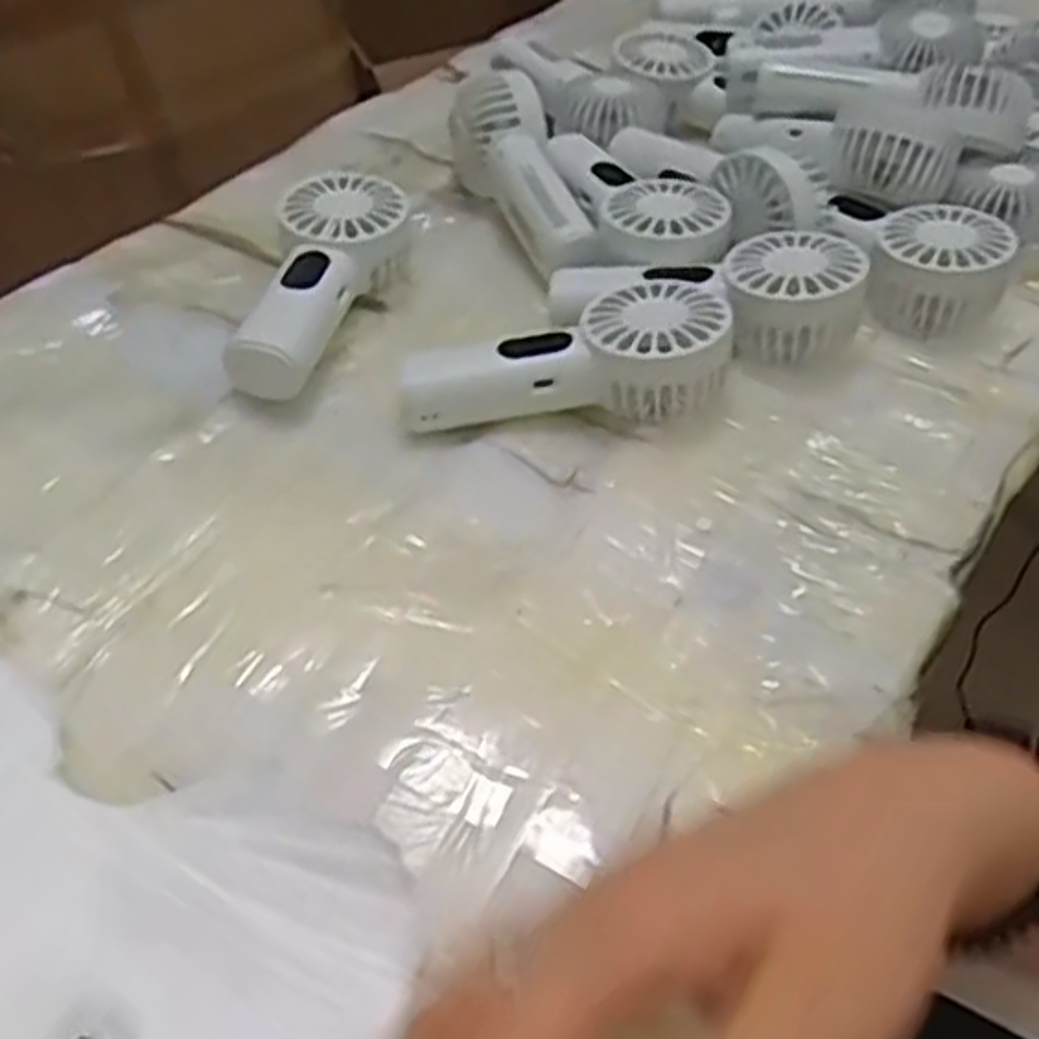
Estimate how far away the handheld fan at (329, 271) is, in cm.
50.3
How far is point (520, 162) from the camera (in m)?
0.537
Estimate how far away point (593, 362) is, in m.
0.440
